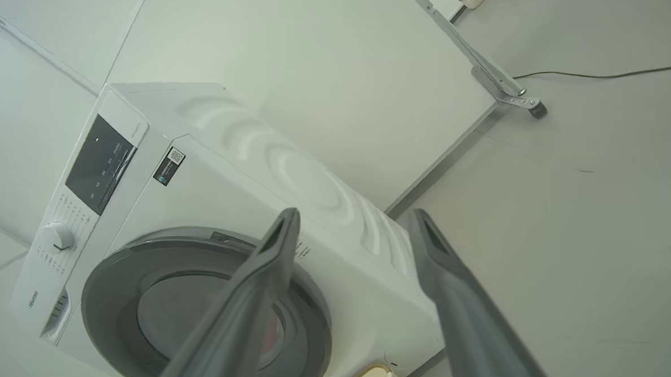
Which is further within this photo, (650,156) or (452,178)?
(452,178)

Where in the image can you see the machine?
[265, 157]

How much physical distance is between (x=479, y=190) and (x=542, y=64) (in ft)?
1.999

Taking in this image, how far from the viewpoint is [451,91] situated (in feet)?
3.227

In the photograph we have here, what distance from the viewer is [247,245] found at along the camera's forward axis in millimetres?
461

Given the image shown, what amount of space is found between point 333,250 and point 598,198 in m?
0.573

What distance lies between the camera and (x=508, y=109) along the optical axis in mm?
1063

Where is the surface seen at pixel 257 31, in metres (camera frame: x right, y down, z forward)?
(-0.233, -0.469, 0.878)

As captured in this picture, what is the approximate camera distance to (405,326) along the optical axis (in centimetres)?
56.1

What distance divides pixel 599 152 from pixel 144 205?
94.4 centimetres

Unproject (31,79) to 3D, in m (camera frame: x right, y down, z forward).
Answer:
(-0.944, -0.340, 0.865)

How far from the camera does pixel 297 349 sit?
1.729ft

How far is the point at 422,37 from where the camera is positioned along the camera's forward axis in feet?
2.996

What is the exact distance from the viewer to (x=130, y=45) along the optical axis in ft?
2.819

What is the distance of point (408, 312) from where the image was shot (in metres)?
0.548

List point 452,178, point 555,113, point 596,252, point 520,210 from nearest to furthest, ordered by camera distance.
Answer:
point 596,252
point 520,210
point 555,113
point 452,178

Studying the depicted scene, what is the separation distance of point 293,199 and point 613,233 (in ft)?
2.002

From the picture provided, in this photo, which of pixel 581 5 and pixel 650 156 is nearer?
pixel 650 156
